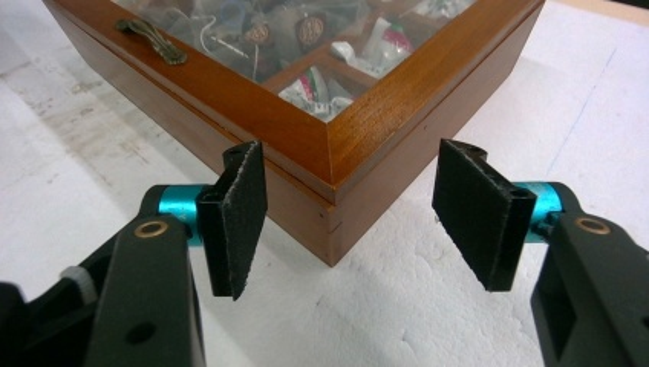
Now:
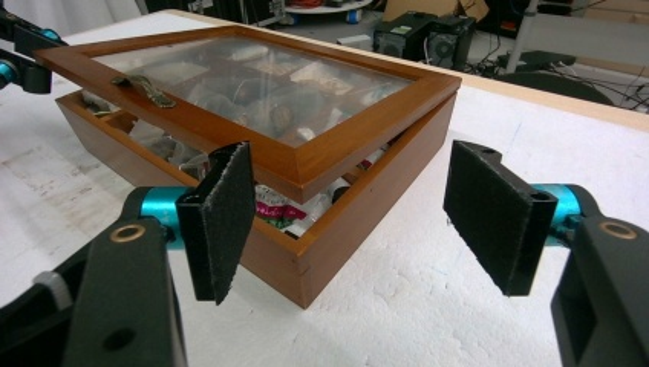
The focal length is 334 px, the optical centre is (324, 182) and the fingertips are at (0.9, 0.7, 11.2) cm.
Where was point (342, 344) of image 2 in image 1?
[374, 313]
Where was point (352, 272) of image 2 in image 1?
[390, 227]
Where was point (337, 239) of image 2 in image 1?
[377, 188]
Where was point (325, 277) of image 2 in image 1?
[357, 231]
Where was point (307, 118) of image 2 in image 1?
[344, 30]
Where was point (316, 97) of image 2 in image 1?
[356, 4]
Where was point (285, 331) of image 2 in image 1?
[307, 291]
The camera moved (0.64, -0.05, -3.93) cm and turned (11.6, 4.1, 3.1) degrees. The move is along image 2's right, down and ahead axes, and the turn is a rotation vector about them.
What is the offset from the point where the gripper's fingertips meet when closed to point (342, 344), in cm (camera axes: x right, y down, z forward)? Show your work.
Match in image 1: (374, 313)
Lens distortion: small
Without the rotation = (374, 313) rotated by (-11.6, -4.1, -3.1) degrees = (363, 395)
Parallax in y = 395 - 344 = 51 px
Pixels from centre = 395 - 182 = 213 px
Depth = (focal length * move down - pixels from centre * move ahead) / parallax = (334 * (-0.05) - 213 * (-3.93)) / 51 = (-16.7 - (-837.09)) / 51 = 820.39 / 51 = 16.1 cm
Right of the camera = (x - centre x) * depth / focal length = (342 - 324) * 16.1 / 334 = 0.9 cm
Down from the camera = (y - centre y) * depth / focal length = (344 - 182) * 16.1 / 334 = 7.8 cm
Offset = (right, down, depth) - fingertips = (0.9, 7.8, 16.1) - (0.9, 0.7, 11.2) = (0.0, 7.1, 4.9) cm
Between the fingers? no
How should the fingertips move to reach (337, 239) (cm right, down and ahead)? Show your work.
Match in image 1: (377, 188)
Lens distortion: small
Without the rotation = (377, 188) rotated by (-11.6, -4.1, -3.1) degrees = (356, 254)
Parallax in x = 356 - 337 = 19 px
Pixels from centre = 356 - 324 = 32 px
Depth = (focal length * move right - pixels from centre * move ahead) / parallax = (334 * 0.64 - 32 * (-3.93)) / 19 = (213.76 - (-125.76)) / 19 = 339.52 / 19 = 17.9 cm
Right of the camera = (x - centre x) * depth / focal length = (337 - 324) * 17.9 / 334 = 0.7 cm
Down from the camera = (y - centre y) * depth / focal length = (239 - 182) * 17.9 / 334 = 3.1 cm
Offset = (right, down, depth) - fingertips = (0.7, 3.1, 17.9) - (0.9, 0.7, 11.2) = (-0.2, 2.4, 6.7) cm
Between the fingers? no
